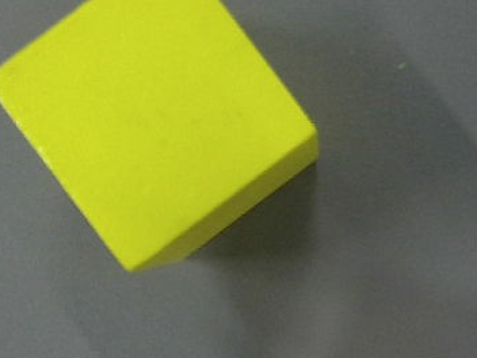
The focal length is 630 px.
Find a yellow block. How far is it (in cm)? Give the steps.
Location: (147, 101)
Edges: (62, 183), (250, 43)
Span in pixels = √((250 − 62)² + (183 − 43)²) = 234 px
Physical span ≈ 4.9 cm
Depth = focal length × physical span ÷ span in pixels = 630 × 4.9 ÷ 234 = 13.2 cm
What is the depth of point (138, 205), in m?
0.131
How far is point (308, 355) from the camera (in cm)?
19.1
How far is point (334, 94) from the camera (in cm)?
18.9
